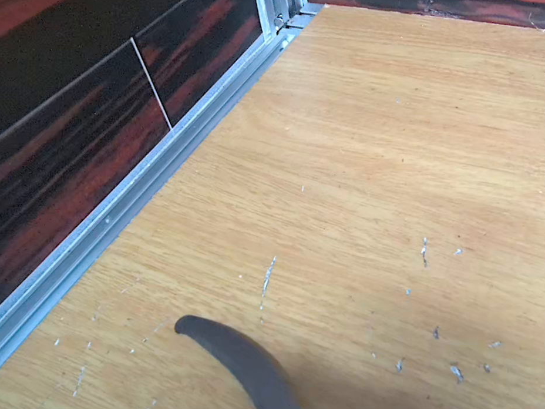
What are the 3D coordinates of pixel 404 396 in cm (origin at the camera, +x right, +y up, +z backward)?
(5.7, -7.8, -16.1)

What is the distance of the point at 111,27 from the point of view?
0.331 meters

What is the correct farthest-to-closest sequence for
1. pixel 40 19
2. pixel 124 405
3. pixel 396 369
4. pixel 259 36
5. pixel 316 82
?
pixel 259 36 → pixel 316 82 → pixel 40 19 → pixel 124 405 → pixel 396 369

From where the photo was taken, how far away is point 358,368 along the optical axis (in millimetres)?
174

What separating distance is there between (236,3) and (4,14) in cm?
21.3

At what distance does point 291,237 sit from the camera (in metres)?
0.233

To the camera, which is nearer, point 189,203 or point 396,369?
point 396,369

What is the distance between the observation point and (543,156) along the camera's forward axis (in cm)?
22.9

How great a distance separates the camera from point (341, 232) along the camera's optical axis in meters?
0.226

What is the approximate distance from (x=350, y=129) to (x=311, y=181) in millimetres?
56

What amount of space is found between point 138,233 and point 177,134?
10.0cm

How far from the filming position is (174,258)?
24.2cm

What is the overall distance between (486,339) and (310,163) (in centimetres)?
15.2

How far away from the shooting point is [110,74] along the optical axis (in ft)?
1.109

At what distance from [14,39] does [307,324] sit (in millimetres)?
244

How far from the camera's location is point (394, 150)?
26.1cm

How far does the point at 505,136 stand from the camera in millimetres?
248

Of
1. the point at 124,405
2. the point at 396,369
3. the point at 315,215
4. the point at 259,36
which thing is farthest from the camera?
the point at 259,36

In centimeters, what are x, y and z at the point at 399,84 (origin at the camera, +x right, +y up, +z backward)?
(10.4, 9.1, -31.0)

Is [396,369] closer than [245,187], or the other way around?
[396,369]

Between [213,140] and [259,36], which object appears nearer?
[213,140]

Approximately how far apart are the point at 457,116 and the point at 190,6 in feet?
0.839

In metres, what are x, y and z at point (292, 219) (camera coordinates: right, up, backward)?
(0.014, -0.009, -0.242)
